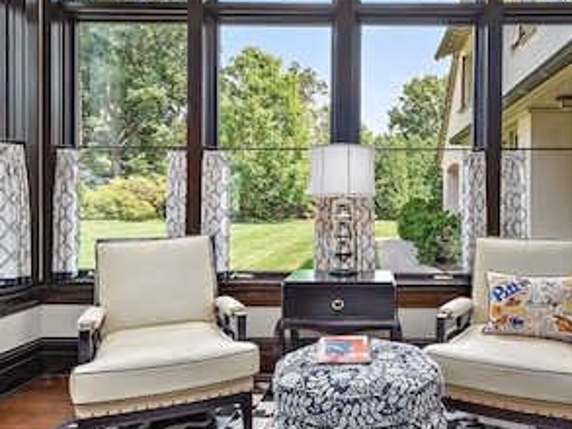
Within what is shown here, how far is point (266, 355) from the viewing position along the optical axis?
381 cm

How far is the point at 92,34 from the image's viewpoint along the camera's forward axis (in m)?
4.10

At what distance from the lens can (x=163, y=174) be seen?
4022 mm

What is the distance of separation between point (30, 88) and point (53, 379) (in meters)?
1.97

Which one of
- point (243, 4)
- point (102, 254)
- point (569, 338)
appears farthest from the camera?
point (243, 4)

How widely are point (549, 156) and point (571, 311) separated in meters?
1.36

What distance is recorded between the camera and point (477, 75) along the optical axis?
3.59 meters

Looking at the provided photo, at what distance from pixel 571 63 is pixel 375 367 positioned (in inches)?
113

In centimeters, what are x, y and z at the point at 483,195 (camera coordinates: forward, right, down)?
(350, 138, -13)

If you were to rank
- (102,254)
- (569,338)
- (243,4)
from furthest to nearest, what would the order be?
(243,4) > (102,254) > (569,338)

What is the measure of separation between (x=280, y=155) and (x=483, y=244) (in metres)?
1.60

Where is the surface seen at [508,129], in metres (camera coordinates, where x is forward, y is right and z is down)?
(3.58, 1.61, -0.61)

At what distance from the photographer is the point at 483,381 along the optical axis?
2.40m

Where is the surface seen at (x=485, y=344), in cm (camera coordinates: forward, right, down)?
(256, 101, 66)

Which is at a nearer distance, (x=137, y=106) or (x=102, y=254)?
(x=102, y=254)

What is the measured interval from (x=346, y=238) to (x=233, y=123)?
1251mm

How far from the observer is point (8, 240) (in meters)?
3.71

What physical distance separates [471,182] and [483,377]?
154 cm

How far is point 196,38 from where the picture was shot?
3.85 metres

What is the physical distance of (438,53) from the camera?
3.68 meters

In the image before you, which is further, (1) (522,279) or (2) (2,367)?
(2) (2,367)

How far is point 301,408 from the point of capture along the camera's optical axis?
2.09 m
